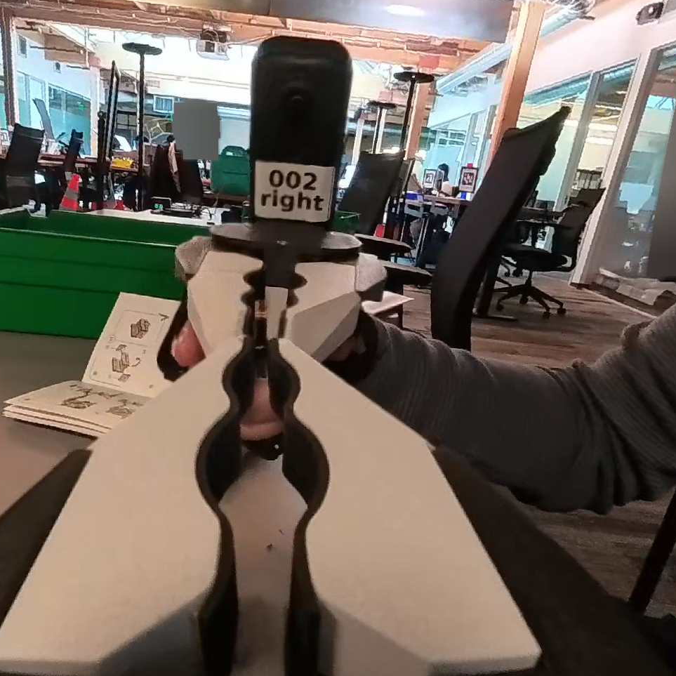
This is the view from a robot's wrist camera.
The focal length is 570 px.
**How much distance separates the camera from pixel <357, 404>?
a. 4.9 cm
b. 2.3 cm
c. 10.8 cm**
c.

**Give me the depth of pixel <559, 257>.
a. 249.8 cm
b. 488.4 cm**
b.

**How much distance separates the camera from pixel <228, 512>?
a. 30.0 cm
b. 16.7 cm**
a.

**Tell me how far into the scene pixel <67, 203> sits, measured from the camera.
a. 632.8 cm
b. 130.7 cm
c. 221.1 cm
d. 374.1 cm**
d.

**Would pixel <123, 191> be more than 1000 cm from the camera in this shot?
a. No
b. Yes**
a.

